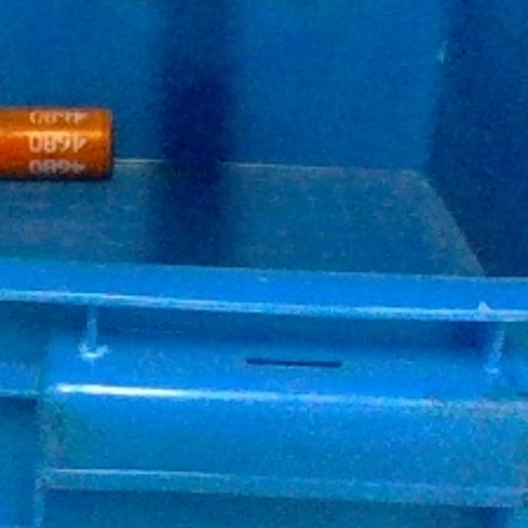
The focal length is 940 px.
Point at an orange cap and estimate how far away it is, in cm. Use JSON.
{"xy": [45, 141], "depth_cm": 58.4}
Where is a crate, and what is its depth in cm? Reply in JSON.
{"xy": [210, 296], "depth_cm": 18.4}
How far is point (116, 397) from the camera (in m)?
0.187
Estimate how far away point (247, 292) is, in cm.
18.7
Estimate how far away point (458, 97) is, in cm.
56.8
